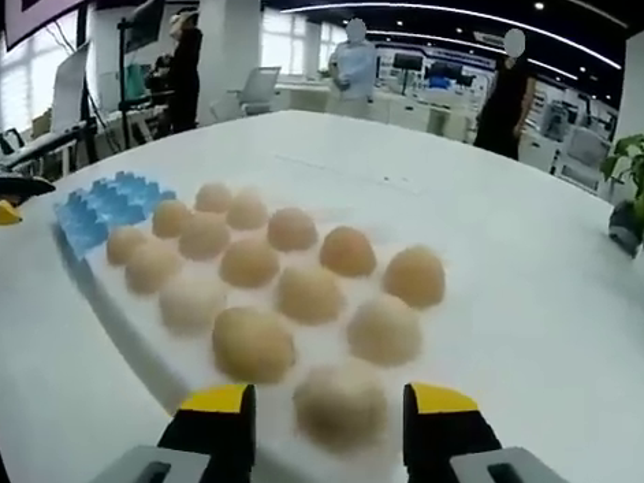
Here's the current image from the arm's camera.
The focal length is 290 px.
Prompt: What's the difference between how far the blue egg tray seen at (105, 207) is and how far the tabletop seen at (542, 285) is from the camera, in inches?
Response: 1.5

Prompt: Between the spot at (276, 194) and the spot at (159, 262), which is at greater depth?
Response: spot at (276, 194)

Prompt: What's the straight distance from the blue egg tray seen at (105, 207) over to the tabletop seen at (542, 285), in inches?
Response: 20.3

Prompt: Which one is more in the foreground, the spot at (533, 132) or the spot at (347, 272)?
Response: spot at (347, 272)

